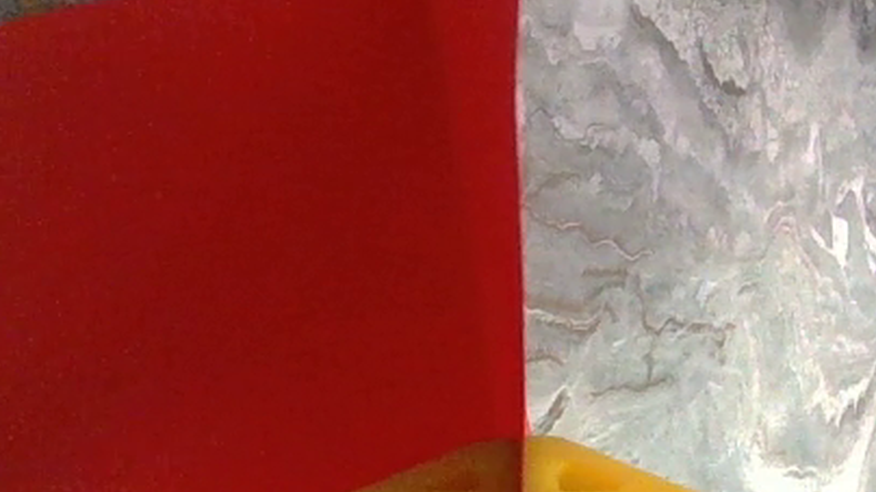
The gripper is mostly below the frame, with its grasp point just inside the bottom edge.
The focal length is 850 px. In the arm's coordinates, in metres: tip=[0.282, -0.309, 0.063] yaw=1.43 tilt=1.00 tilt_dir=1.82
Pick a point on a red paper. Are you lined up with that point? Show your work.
Red paper: at (161, 261)
Where the gripper would land if it went straight down: (249, 395)
Gap right in the image ≈ -0.012 m
Gap up in the image ≈ 0.022 m
Image right, in the arm's axes = (cos(yaw), sin(yaw)) = (cos(1.43), sin(1.43)) = (0.140, 0.990)
Image up, in the arm's axes = (-sin(yaw), cos(yaw)) = (-0.990, 0.140)
Move = gap right * image right + gap up * image up = -0.012 * (0.140, 0.990) + 0.022 * (-0.990, 0.140) = (-0.023, -0.009) m
Goal = tip + move = (0.282, -0.309) + (-0.023, -0.009) = (0.259, -0.318) m
Distance to move = sqrt((-0.023)^2 + (-0.009)^2) = 0.025 m
Lined up (within 0.02 m)? 0.025 >= 0.02, so no
